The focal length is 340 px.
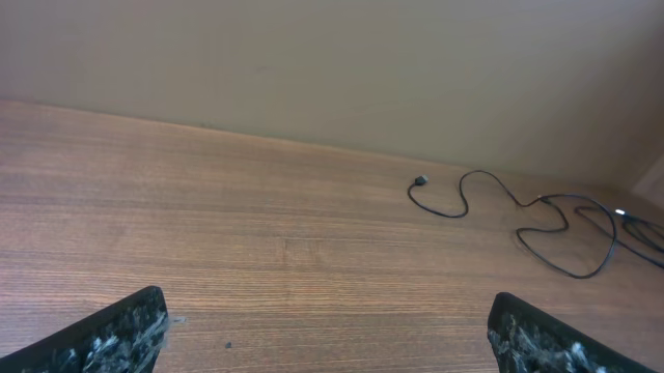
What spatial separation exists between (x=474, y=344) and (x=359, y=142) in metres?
0.43

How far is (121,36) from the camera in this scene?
49.6 cm

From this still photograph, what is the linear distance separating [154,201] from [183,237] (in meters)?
0.07

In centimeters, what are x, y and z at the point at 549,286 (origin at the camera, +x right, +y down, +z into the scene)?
(27.7, 12.7, 42.6)

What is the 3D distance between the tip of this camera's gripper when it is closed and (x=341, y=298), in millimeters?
245

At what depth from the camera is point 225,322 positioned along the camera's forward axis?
27.5 centimetres

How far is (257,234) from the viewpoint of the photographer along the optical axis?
1.240 ft

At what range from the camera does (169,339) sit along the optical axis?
9.94 inches

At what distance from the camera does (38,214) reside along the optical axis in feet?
1.07

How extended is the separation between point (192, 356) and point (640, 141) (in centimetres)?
105.6

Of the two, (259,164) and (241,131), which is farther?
(241,131)

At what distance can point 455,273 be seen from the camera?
405 mm

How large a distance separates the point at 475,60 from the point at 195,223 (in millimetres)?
562

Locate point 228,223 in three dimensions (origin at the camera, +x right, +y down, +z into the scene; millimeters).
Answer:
(-118, 41, 384)

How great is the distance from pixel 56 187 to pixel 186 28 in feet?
0.96

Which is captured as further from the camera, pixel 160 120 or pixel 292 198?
pixel 160 120

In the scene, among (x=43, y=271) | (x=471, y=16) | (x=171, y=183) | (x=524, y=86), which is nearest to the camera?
(x=43, y=271)

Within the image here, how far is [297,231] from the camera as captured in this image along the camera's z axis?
400 millimetres

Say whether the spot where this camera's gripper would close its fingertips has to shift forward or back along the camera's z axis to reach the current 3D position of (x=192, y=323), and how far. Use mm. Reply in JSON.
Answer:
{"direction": "forward", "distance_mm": 172}

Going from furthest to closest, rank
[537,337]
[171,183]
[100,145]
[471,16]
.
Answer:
[471,16]
[100,145]
[171,183]
[537,337]

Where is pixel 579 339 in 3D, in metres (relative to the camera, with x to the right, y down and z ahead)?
(0.049, 0.030, 0.066)

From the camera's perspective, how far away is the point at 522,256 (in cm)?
47.4

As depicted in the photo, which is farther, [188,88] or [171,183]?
[188,88]

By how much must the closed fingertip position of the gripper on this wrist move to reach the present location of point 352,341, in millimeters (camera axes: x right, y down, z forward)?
(18, 99, 194)

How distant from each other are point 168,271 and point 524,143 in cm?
75.4

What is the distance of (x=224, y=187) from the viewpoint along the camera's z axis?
0.44 meters

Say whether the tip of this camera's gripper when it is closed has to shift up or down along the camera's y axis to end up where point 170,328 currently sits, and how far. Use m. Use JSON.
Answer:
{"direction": "down", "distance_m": 0.076}
